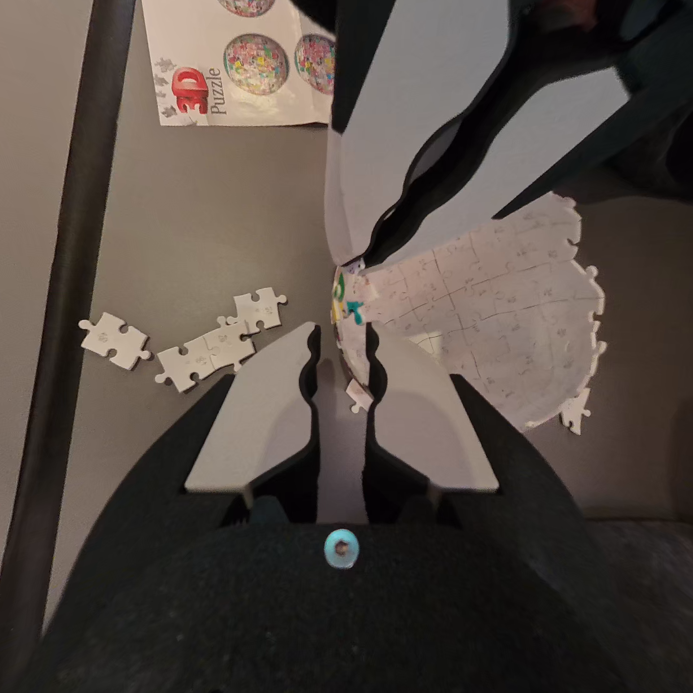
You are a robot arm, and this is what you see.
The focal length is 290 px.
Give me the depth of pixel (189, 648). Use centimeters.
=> Roughly 3.9 centimeters
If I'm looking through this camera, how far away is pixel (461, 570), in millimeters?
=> Roughly 47 millimeters
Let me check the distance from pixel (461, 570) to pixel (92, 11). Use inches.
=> Roughly 13.7 inches
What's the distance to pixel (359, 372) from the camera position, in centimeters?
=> Roughly 14.2 centimeters
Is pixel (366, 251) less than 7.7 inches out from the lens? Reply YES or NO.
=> YES
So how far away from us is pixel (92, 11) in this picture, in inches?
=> Roughly 7.5 inches
